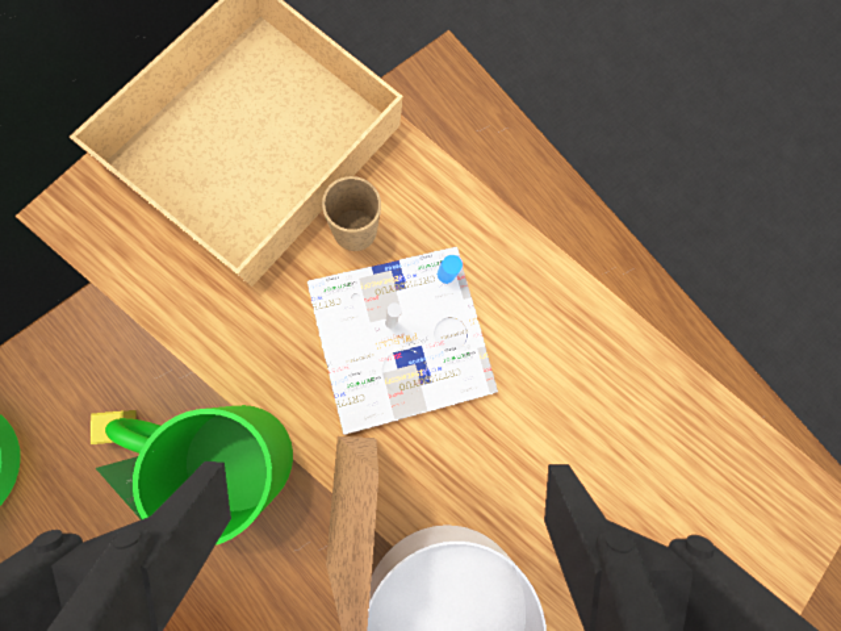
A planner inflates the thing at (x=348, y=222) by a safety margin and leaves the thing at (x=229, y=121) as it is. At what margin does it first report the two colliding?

about 11 millimeters

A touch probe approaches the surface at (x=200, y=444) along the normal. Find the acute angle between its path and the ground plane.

about 89 degrees

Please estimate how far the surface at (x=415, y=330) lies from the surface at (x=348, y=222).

about 104 millimeters

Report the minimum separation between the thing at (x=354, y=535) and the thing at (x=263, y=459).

about 31 millimeters

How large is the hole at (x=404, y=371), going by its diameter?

about 35 millimeters

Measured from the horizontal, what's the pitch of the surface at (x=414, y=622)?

about 0 degrees

